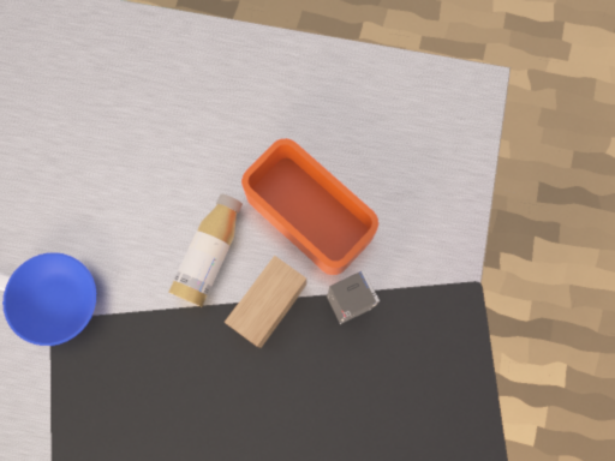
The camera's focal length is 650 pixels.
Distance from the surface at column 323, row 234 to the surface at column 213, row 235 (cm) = 13.6
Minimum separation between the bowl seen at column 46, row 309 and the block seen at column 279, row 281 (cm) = 15.8
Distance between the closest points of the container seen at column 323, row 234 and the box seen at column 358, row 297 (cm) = 1.8
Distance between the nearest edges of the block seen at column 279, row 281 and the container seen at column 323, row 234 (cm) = 2.6
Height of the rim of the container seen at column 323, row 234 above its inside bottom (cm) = 5.2
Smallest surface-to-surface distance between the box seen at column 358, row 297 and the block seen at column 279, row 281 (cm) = 2.8
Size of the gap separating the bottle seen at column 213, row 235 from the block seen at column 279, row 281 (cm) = 3.8
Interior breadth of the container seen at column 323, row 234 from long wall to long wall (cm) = 6.9
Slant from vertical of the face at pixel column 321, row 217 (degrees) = 90
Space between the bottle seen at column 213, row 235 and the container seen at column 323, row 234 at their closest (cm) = 0.9
